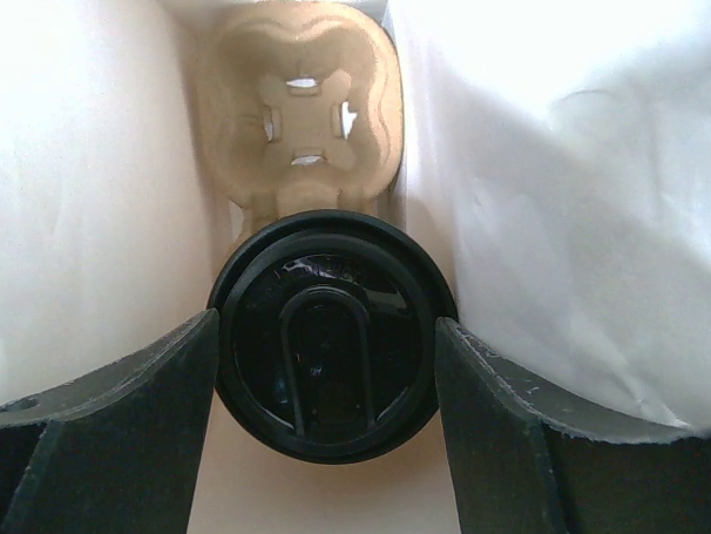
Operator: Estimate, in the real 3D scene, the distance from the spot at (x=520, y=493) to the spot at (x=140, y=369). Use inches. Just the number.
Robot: 3.1
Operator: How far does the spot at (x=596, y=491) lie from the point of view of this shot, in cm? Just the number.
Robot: 5.5
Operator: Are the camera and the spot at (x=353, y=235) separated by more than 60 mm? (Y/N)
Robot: Y
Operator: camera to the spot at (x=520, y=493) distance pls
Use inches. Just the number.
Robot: 3.0
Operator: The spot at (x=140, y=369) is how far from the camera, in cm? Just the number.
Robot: 9.6
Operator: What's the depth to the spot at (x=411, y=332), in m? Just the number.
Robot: 0.148
